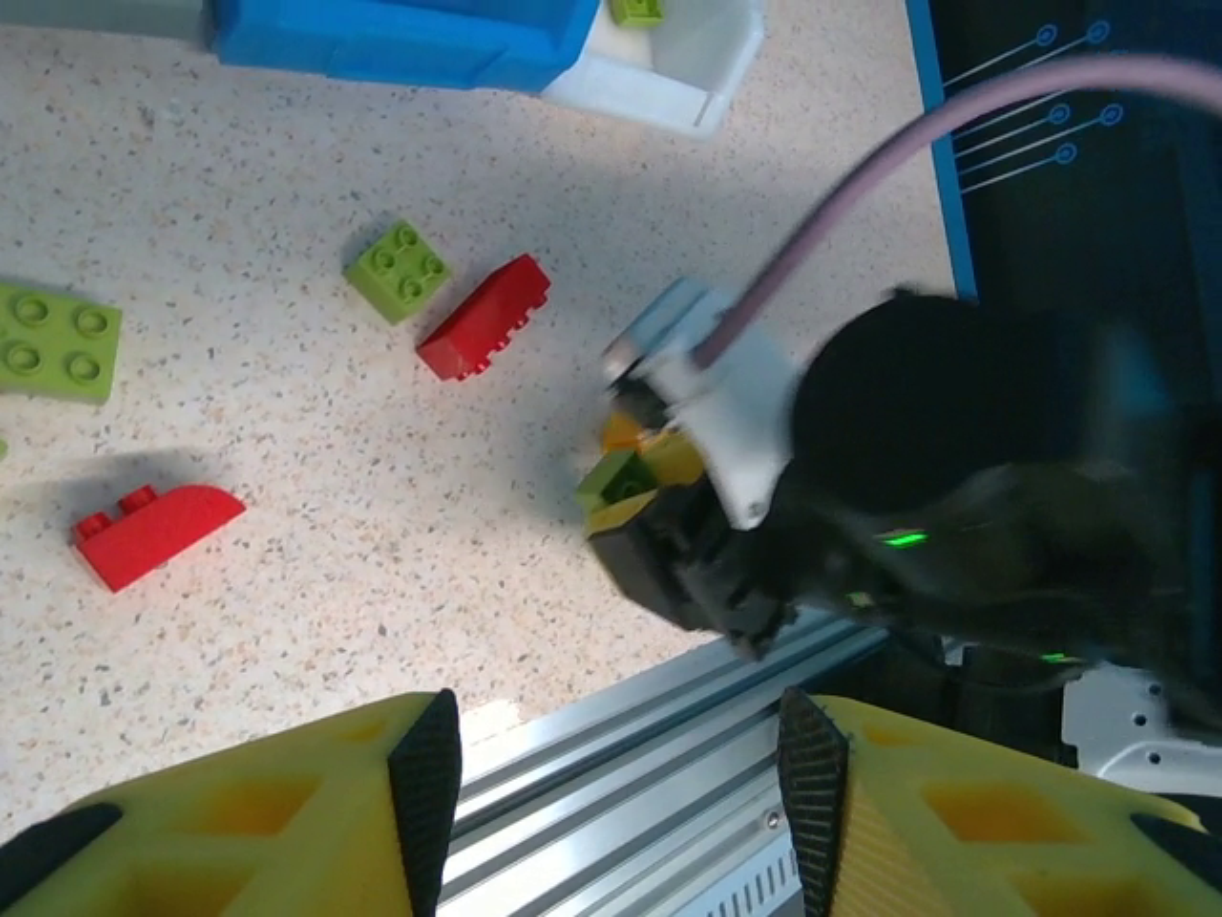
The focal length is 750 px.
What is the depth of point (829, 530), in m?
0.241
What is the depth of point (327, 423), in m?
0.313
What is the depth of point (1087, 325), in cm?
14.5
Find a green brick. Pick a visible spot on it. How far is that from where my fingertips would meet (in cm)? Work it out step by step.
Where the fingertips would meet: at (620, 730), depth: about 9.3 cm
Green brick: at (58, 339), depth: about 24.0 cm
Ahead = object depth - fingertip depth = 24.0 - 9.3 = 14.7 cm
Right of the fingertips: about -18.2 cm
Down from the fingertips: about -7.3 cm
Straight-line distance = sqrt(ahead^2 + right^2 + down^2) = sqrt(14.7^2 + (-18.2)^2 + (-7.3)^2) = 24.5 cm
